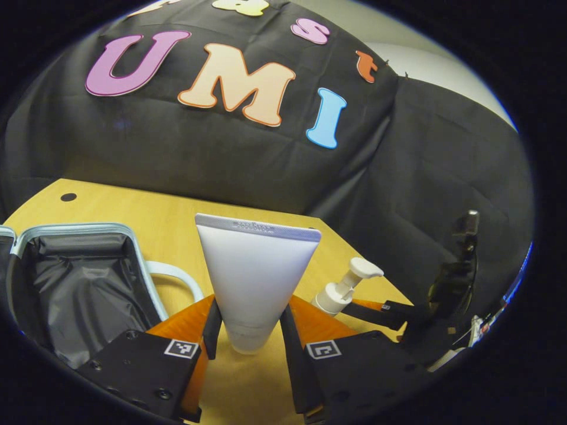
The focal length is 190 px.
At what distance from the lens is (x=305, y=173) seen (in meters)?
0.733

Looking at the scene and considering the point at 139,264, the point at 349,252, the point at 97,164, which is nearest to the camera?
the point at 139,264

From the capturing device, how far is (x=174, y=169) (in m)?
0.508

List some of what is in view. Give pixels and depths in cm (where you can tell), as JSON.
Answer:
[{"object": "small light-blue suitcase", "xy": [77, 277]}, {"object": "white tube", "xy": [254, 277], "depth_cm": 8.3}]

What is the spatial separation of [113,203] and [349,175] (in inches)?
38.12

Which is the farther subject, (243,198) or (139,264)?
(243,198)

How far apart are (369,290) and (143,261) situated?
49.2cm

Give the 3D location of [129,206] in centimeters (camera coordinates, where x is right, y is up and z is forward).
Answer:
(-41.9, 2.0, 39.1)

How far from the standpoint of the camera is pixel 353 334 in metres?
0.077

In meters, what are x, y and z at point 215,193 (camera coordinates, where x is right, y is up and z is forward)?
(-0.229, 0.073, 0.611)

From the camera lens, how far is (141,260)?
0.198 meters

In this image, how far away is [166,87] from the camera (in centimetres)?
34.6

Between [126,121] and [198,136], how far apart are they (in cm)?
24.0

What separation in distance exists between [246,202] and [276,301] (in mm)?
609

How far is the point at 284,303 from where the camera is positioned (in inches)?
4.05

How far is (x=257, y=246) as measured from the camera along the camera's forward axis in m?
0.078

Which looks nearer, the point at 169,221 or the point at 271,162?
the point at 169,221

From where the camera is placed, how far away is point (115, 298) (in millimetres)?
155
